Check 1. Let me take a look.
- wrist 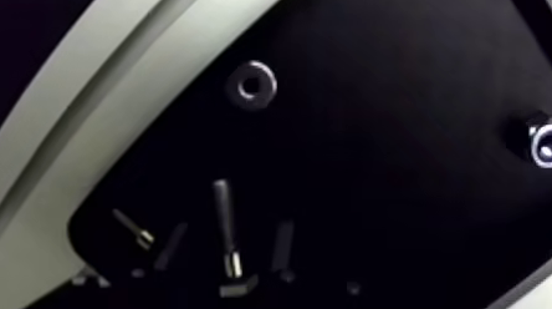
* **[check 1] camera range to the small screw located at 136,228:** 18.6 centimetres
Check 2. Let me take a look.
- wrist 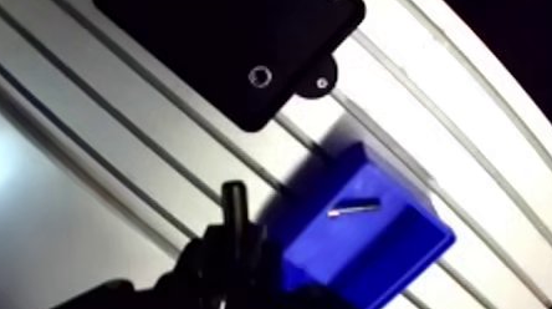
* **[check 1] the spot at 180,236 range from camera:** 17.0 centimetres
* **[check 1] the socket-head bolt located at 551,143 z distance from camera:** 16.3 centimetres
